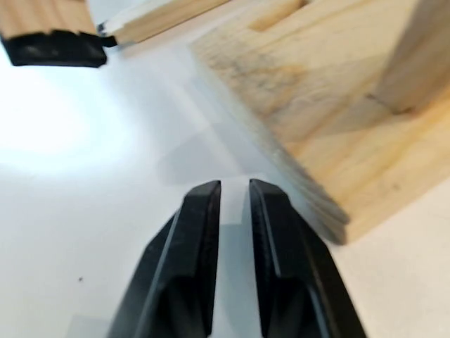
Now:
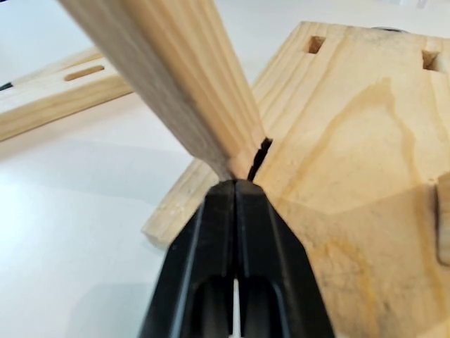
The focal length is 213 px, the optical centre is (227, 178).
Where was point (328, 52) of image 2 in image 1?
out of view
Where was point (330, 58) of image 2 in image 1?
out of view
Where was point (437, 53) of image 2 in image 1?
out of view
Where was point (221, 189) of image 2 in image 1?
on the gripper
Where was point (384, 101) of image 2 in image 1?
out of view
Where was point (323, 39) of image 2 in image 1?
out of view
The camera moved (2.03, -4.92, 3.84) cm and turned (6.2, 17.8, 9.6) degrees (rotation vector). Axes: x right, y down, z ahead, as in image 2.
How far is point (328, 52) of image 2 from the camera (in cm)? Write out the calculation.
Same point in image 1: out of view, so can't triangulate
Depth ~ 16.2 cm
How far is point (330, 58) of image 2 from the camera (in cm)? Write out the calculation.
Same point in image 1: out of view, so can't triangulate
Depth ~ 15.8 cm
